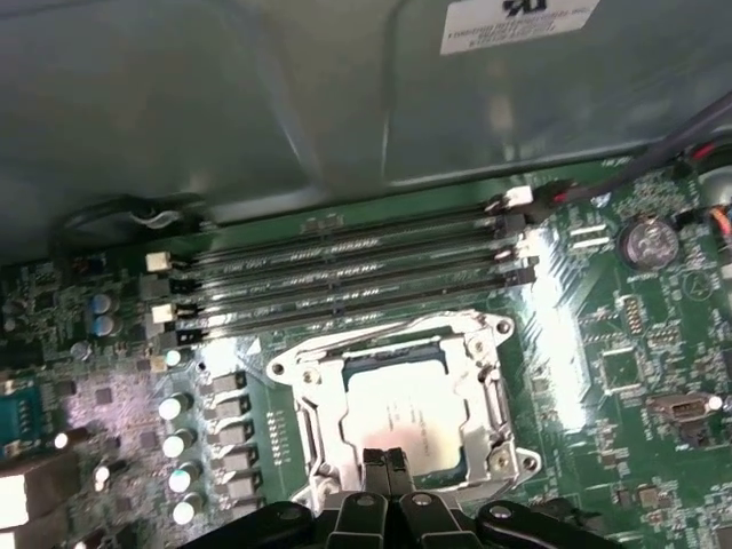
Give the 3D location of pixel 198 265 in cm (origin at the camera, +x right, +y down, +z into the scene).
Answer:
(-7.1, -0.6, 19.0)

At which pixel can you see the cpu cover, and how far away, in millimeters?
[494, 390], 181 millimeters

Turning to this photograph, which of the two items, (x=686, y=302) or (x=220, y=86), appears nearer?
(x=220, y=86)

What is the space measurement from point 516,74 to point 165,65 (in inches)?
3.14

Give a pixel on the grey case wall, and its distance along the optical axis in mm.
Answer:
(230, 114), 108 mm

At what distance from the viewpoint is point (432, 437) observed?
0.178m

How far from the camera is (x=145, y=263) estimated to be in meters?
0.193

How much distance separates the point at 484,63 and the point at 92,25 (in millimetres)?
78

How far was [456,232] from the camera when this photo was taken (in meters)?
0.190

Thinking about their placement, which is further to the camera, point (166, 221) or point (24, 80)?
point (166, 221)

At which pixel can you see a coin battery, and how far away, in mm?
(651,240), 185 mm

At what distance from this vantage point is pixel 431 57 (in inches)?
3.78

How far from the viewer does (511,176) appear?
0.630ft

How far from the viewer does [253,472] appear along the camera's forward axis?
184 millimetres

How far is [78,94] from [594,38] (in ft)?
0.359

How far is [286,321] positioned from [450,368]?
2.74 inches

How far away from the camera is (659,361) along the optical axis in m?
0.187

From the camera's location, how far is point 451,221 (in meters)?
0.190

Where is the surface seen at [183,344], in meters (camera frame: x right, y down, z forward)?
(-0.072, 0.026, 0.178)
